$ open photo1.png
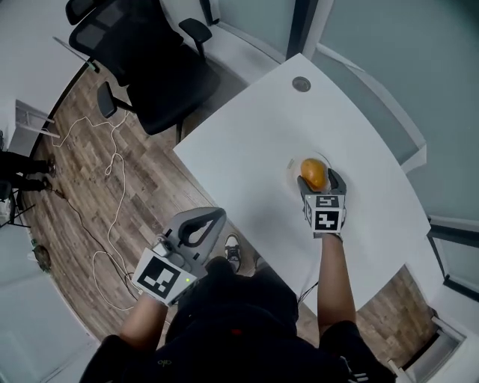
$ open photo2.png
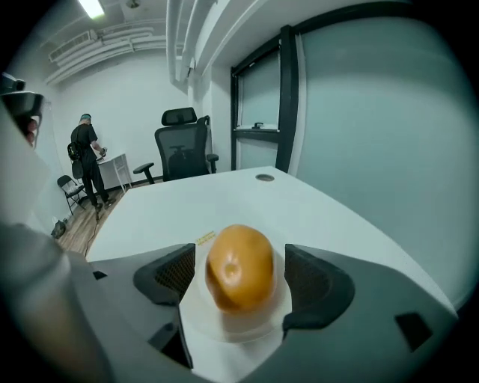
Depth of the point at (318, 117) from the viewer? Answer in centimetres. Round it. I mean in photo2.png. 56
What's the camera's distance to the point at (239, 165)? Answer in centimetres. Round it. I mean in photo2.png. 169
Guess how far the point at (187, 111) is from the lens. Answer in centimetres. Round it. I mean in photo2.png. 95
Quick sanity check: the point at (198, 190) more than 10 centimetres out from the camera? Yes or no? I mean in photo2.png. yes
